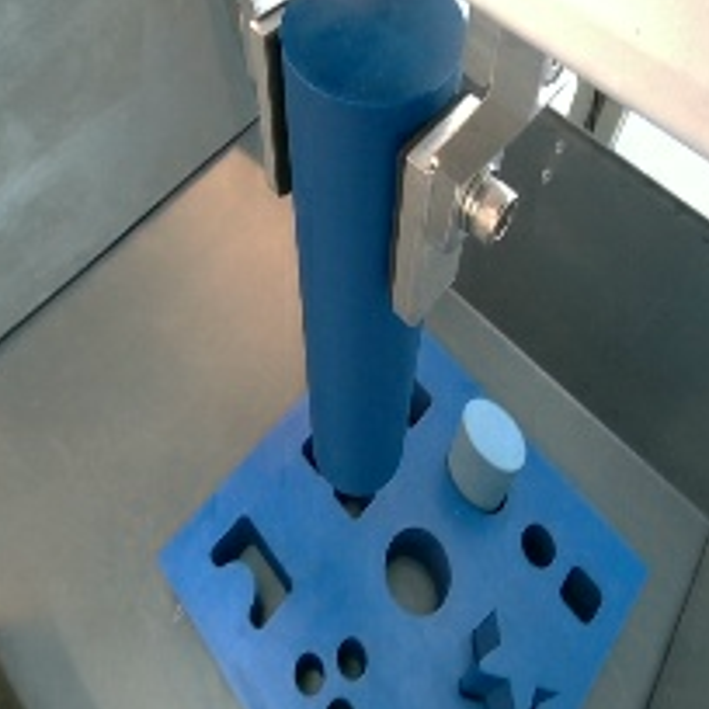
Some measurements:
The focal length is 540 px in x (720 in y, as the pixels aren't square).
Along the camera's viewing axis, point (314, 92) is 11 centimetres out.
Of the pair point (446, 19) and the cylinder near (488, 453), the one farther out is the cylinder near (488, 453).
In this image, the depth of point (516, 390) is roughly 47 centimetres.
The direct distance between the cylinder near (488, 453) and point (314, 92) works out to 26 centimetres.
